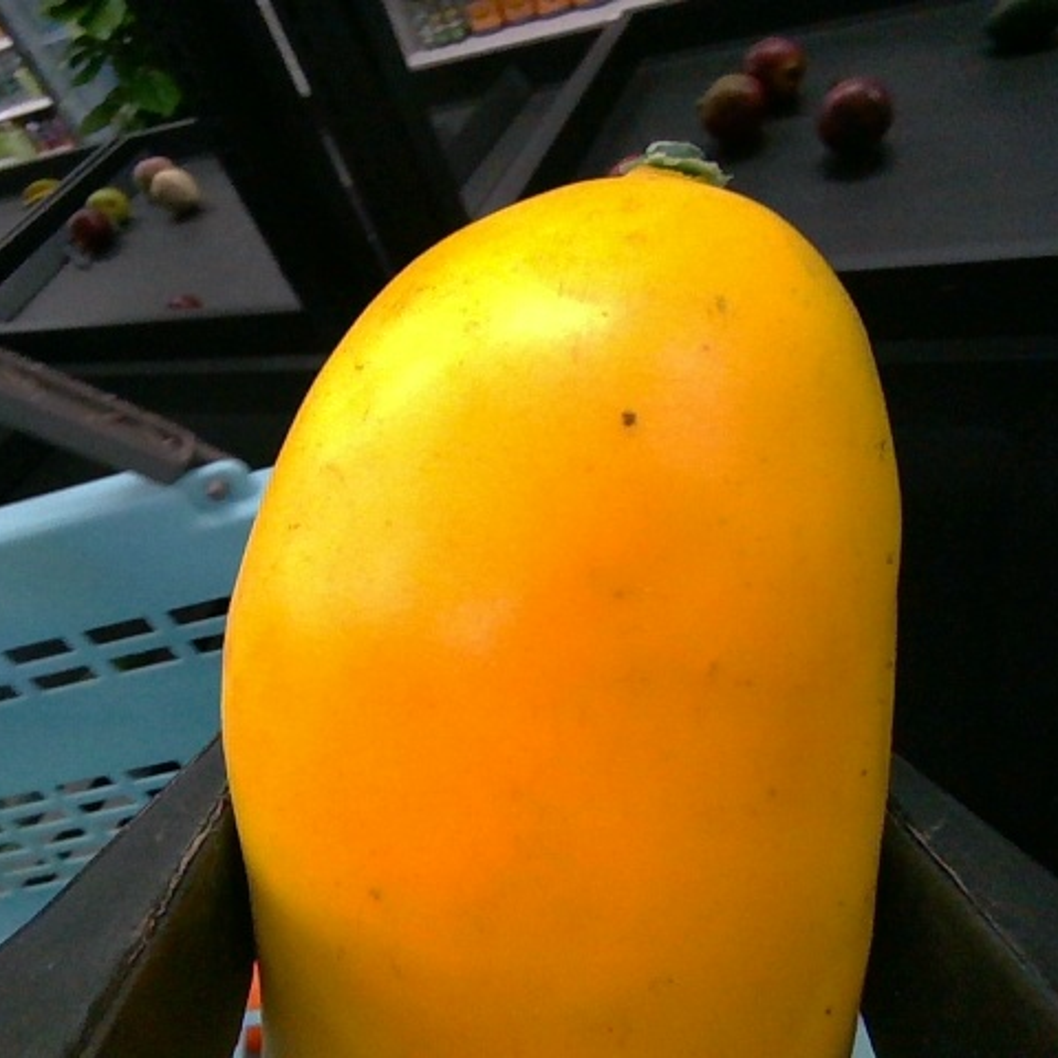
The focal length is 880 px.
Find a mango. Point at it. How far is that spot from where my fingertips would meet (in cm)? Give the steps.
Where the fingertips would meet: at (541, 737), depth ≈ 10.0 cm
Mango: at (574, 640), depth ≈ 6.4 cm
Forward = object depth − fingertip depth = 6.4 − 10.0 = -3.6 cm
Right of the fingertips ≈ 0.0 cm
Down from the fingertips ≈ -1.5 cm
Total distance = √(forward² + right² + down²) = √((-3.6)² + 0.0² + (-1.5)²) = 3.9 cm
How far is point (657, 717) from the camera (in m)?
0.064
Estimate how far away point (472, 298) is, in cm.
7.2
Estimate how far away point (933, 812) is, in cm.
7.6
